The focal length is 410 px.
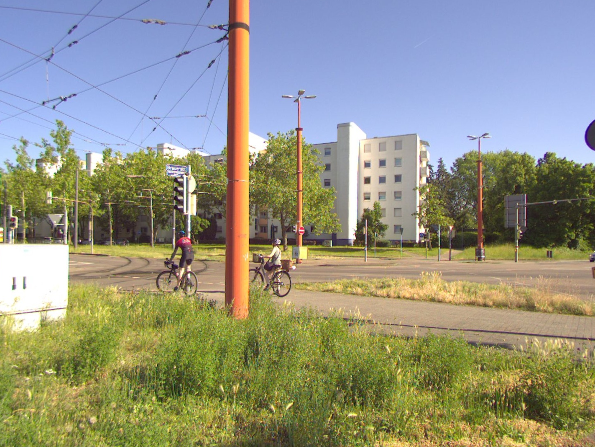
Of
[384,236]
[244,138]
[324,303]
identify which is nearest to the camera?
[244,138]

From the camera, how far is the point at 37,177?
42.3 m

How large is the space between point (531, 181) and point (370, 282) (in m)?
59.8

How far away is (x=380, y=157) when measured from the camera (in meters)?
74.4

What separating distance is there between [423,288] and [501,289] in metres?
1.90

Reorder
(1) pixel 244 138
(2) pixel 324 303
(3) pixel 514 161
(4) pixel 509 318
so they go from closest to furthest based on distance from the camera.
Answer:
1. (1) pixel 244 138
2. (4) pixel 509 318
3. (2) pixel 324 303
4. (3) pixel 514 161

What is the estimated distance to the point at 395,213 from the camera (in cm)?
7264

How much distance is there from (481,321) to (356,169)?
6836 centimetres

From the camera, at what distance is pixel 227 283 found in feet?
24.5

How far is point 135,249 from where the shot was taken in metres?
42.1

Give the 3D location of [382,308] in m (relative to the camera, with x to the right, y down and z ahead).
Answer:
(1.84, 1.80, 9.18)

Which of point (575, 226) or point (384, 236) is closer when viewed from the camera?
point (575, 226)

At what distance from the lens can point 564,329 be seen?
7531 millimetres

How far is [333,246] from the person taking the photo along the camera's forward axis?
63.2m

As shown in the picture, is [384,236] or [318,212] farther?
[384,236]

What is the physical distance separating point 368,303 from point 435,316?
5.97 ft

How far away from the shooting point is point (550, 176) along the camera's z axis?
2450 inches

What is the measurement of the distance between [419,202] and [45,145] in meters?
48.4

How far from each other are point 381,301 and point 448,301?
1.73 meters

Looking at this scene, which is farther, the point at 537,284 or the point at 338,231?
the point at 338,231

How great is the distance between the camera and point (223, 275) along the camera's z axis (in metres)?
7.52

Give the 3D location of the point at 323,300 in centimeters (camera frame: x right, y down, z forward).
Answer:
(64, 187, 1052)

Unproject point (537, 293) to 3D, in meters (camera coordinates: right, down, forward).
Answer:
(5.77, 1.65, 10.52)
